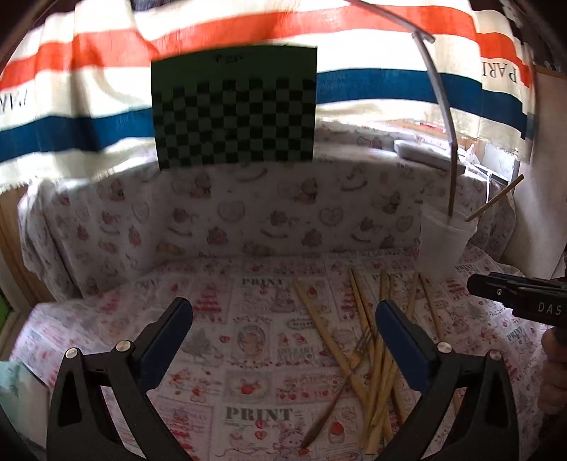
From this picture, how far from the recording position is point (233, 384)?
0.154 meters

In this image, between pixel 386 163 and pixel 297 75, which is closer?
pixel 297 75

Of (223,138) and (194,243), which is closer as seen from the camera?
(223,138)

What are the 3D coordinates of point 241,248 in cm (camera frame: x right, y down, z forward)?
(-5.7, 1.6, 30.3)

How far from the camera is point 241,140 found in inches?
8.15

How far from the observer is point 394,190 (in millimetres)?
280

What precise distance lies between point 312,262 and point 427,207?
187 millimetres

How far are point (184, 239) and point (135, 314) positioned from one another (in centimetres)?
12.7

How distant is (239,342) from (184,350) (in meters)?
0.057

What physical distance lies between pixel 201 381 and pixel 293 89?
0.289 m

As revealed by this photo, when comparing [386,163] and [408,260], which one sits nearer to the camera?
[386,163]

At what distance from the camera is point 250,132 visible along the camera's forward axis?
203 millimetres

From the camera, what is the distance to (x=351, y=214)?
295 millimetres

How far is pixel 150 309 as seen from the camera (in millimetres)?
219

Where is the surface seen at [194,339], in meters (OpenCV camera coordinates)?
(-0.089, 0.105, 0.192)

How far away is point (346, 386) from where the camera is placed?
152 mm

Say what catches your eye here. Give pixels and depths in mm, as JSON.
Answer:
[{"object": "green checkered box", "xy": [234, 106], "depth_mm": 185}, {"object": "slim metal fork", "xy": [347, 376], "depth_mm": 161}]

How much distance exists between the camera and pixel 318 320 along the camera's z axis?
0.214 metres
